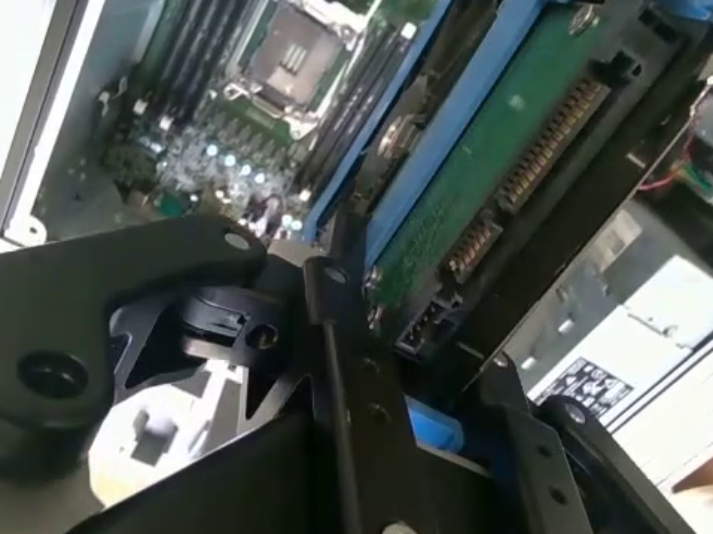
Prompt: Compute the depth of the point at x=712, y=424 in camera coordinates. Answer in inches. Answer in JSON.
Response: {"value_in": 25.0}

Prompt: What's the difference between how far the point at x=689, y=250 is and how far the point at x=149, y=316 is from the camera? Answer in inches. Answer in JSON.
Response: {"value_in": 10.5}

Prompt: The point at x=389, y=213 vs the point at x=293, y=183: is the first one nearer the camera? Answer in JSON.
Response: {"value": true}

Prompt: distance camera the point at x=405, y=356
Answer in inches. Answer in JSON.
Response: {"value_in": 4.6}

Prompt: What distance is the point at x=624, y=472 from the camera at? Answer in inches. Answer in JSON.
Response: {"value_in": 4.1}

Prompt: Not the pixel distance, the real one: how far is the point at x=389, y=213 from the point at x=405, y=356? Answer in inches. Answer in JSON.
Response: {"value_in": 1.5}

